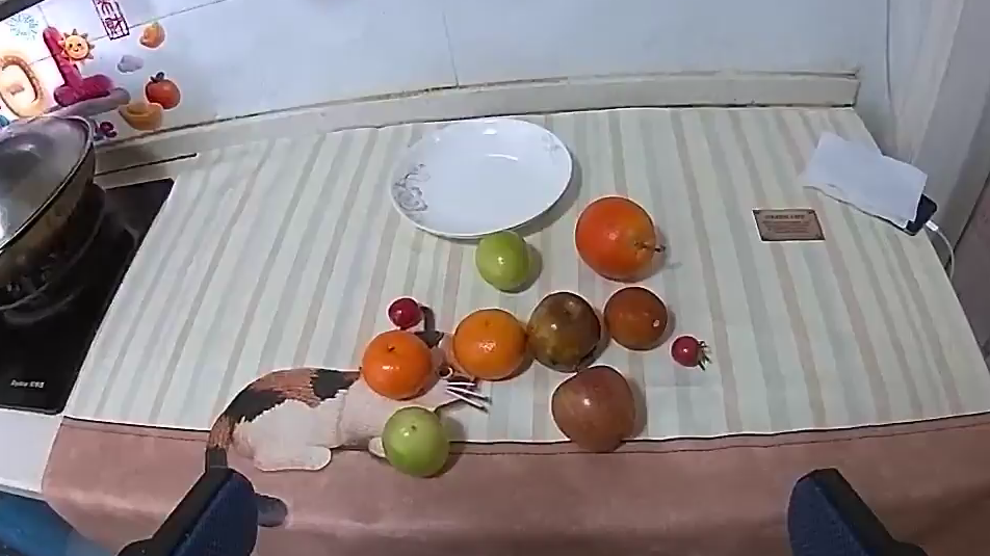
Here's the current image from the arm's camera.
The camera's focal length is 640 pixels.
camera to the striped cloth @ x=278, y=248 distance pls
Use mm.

approximately 709 mm

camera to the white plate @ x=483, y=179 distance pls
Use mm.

approximately 741 mm

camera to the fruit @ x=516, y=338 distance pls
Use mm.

approximately 546 mm

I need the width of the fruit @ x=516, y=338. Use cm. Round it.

approximately 7 cm

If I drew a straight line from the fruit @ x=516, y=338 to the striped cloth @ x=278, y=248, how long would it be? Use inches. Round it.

approximately 13 in

